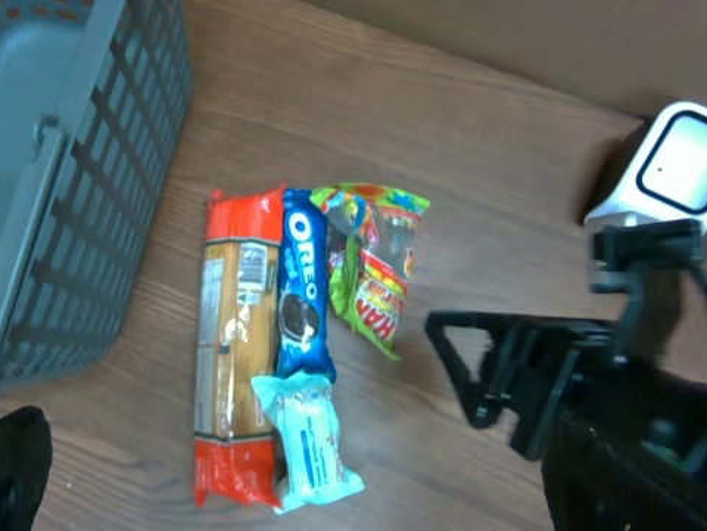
Input: If the gripper were to line up with the teal packet near (320, 481), would it shift left or right?
1) left
2) right
Output: 2
Input: Give the fingertip-relative position of the orange cracker pack near (234, 452), gripper frame.
1) right 0.047 meters, down 0.250 meters, forward 0.226 meters
2) left 0.047 meters, up 0.250 meters, forward 0.226 meters
3) left 0.047 meters, down 0.250 meters, forward 0.226 meters
4) right 0.047 meters, up 0.250 meters, forward 0.226 meters
Output: 3
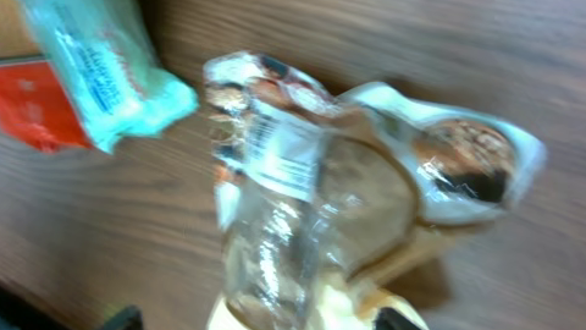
Input: If the gripper were to line up with the teal packet near (131, 98), would it shift left or right?
1) right
2) left
Output: 2
